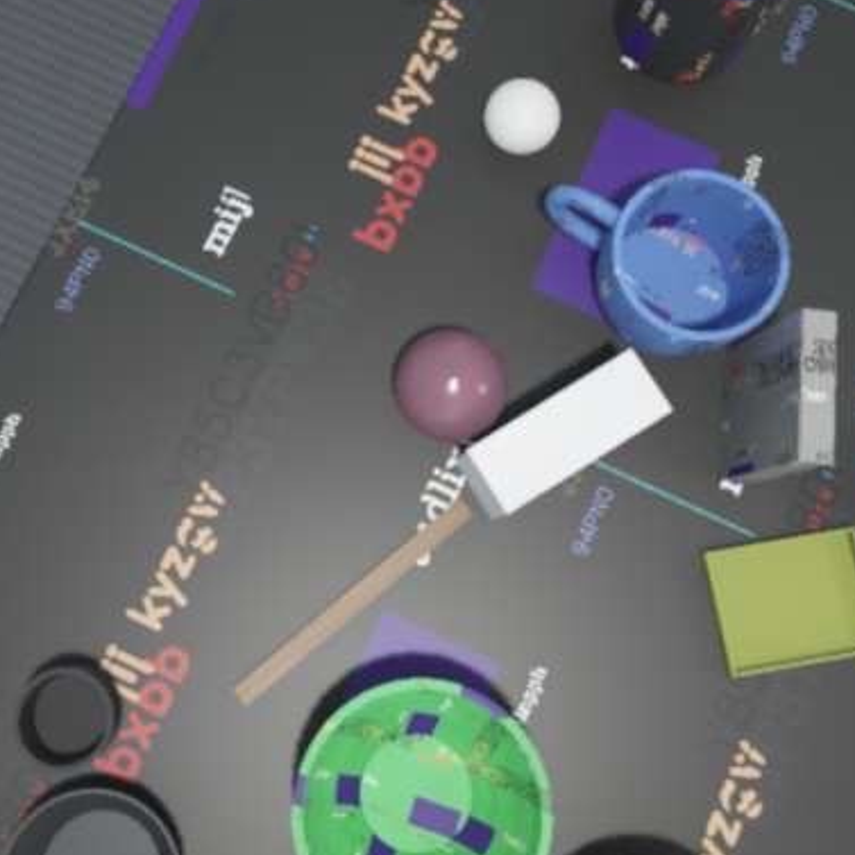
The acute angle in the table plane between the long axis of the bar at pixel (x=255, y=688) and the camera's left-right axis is 40°.
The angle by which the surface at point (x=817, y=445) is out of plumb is 90°.
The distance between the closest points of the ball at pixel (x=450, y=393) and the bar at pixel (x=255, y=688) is 1.3 inches.
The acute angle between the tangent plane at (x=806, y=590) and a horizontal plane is 0°.
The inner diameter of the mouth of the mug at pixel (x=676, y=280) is 3.0 inches.
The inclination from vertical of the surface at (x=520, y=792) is 24°.
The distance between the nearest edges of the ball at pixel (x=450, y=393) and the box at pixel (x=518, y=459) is 0.2 inches.
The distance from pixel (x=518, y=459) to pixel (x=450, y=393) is 1.8 inches.
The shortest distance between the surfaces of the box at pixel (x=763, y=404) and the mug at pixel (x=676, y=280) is 0.2 inches.
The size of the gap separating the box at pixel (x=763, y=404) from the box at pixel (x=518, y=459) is 1.7 inches.
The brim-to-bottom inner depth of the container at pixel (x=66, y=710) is 1.0 inches.
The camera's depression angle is 82°.
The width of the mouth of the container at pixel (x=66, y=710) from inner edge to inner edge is 1.6 inches.
